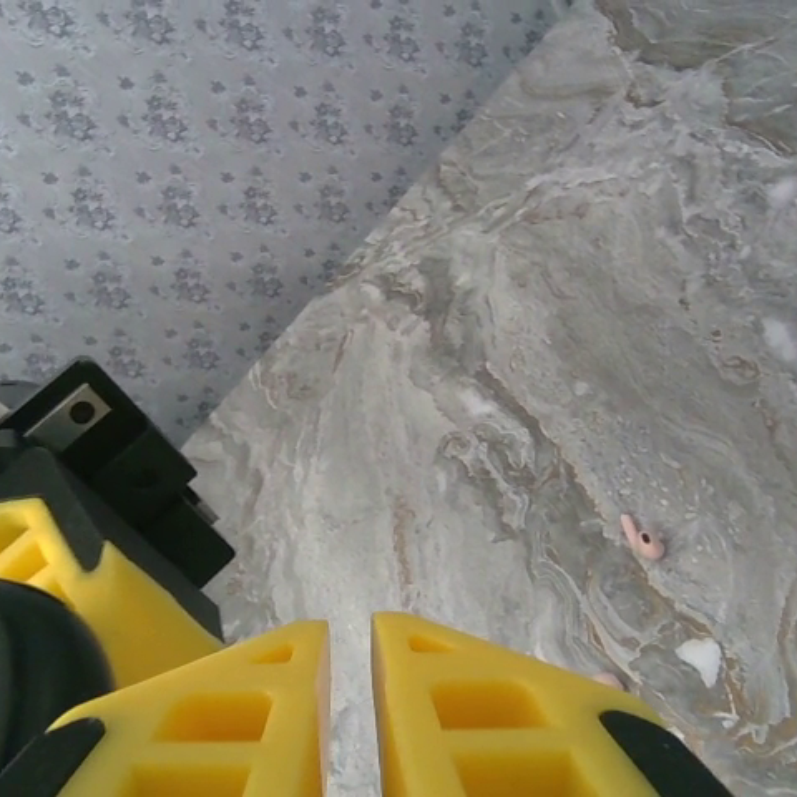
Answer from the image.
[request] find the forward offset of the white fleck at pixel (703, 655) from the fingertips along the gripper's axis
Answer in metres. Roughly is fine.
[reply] I'd say 0.15 metres.
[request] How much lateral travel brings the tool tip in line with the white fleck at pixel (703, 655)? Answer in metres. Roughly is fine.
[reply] Looks like 0.17 metres right.
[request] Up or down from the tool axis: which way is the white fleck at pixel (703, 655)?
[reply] You'd move down.
